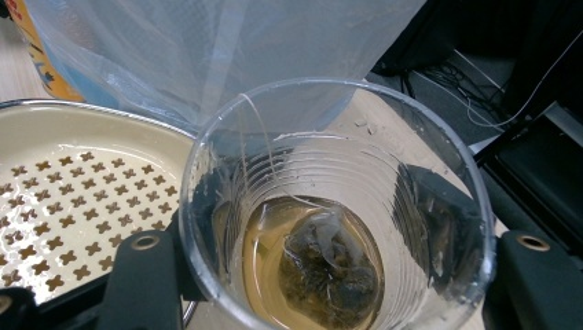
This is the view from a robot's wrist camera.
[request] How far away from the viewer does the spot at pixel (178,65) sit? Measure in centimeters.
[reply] Seen from the camera, the spot at pixel (178,65) lies at a depth of 15.5 cm.
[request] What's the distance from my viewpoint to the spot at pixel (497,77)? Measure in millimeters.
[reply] Seen from the camera, the spot at pixel (497,77) lies at a depth of 2081 mm.
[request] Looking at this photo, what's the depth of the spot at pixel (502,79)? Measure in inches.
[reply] Measured from the camera, the spot at pixel (502,79) is 80.6 in away.
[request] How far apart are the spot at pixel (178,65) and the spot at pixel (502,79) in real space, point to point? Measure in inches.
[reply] In the real scene, the spot at pixel (178,65) and the spot at pixel (502,79) are separated by 98.2 in, point to point.
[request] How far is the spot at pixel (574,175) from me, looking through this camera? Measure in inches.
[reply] The z-distance from the camera to the spot at pixel (574,175) is 38.8 in.
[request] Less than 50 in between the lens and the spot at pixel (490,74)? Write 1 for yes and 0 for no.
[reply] 0
